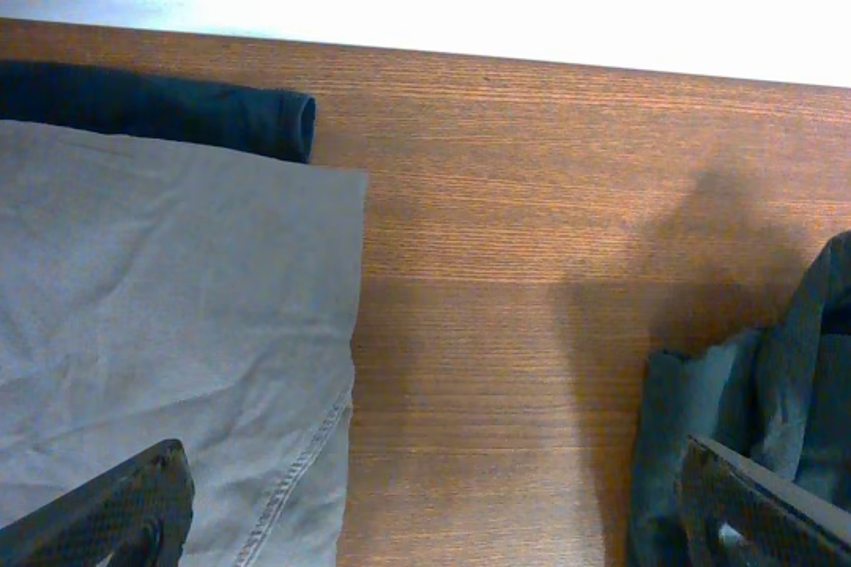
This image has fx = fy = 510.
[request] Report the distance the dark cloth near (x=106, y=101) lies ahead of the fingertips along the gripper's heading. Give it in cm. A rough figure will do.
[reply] roughly 22 centimetres
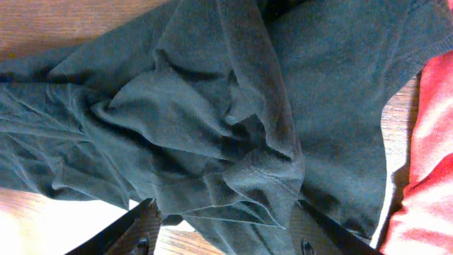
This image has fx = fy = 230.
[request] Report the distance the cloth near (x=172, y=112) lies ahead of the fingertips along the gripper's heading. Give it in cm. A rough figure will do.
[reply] roughly 9 centimetres
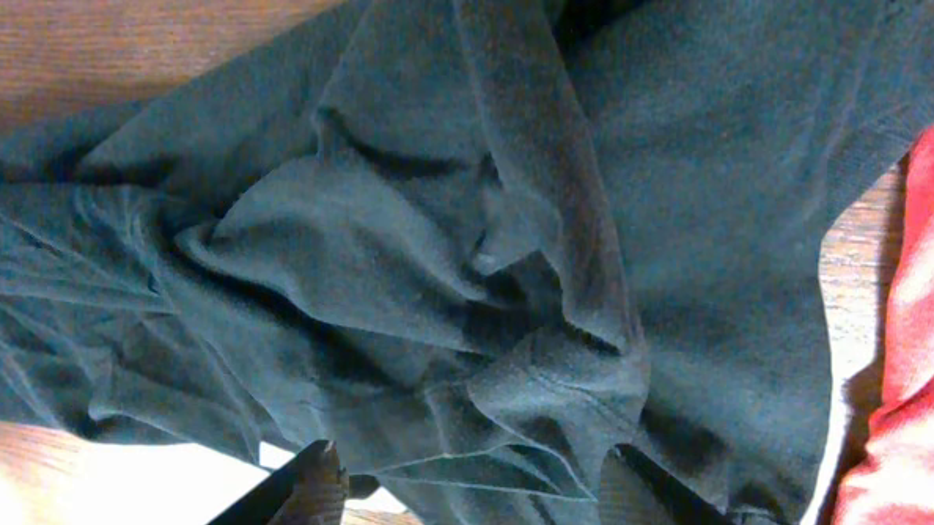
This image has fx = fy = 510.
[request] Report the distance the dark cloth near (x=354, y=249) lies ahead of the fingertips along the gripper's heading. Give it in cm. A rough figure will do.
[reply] roughly 9 centimetres
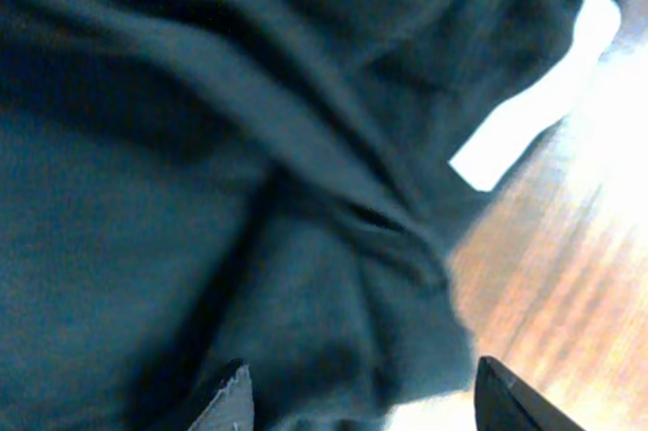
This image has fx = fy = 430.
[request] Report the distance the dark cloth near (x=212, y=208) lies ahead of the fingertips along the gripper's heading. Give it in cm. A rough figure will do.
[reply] roughly 3 centimetres
